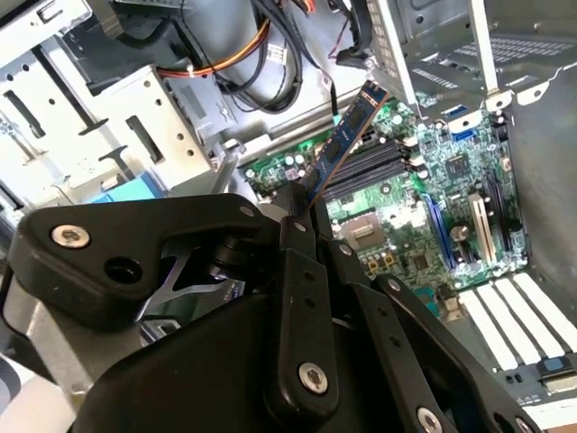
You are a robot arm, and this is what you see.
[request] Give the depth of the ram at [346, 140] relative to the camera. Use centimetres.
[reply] 13.7 centimetres.
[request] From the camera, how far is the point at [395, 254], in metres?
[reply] Roughly 0.405 metres from the viewpoint.
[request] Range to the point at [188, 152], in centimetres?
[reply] About 20.0 centimetres.
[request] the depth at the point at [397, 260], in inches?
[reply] 16.1 inches from the camera.
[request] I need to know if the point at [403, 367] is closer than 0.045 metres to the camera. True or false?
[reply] false
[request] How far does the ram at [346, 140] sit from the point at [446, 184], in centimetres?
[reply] approx 26.4 centimetres
